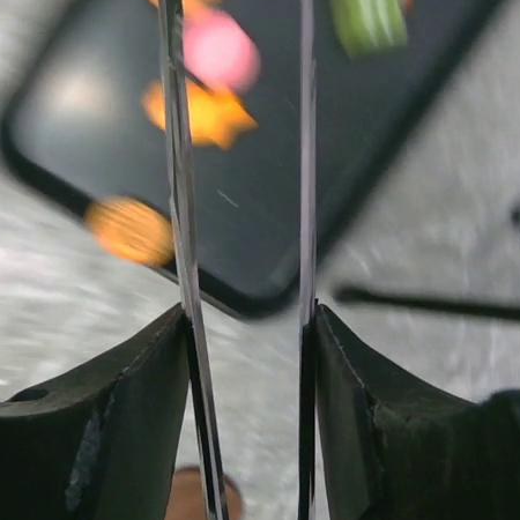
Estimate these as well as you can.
Question: If y counts upward from the bottom of the image, does min(y of the fish-shaped orange pastry located at (218, 114), y of the green pastry located at (368, 10)) equal the y of the fish-shaped orange pastry located at (218, 114)?
A: yes B: no
Answer: A

Question: With the gripper at the image centre, which of its sides is more likely to bump the round orange biscuit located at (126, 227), left or right?
A: right B: left
Answer: B

Question: Suppose someone exchanges the positions of the green pastry located at (368, 10) and the round orange biscuit; where would the round orange biscuit sit relative to the green pastry located at (368, 10) in the photo, left or right?
A: right B: left
Answer: A

Question: Bucketing x into two bins where bin 0 is the right half, which does the green pastry located at (368, 10) fall in, column 0 or column 1?
A: column 1 B: column 0
Answer: B

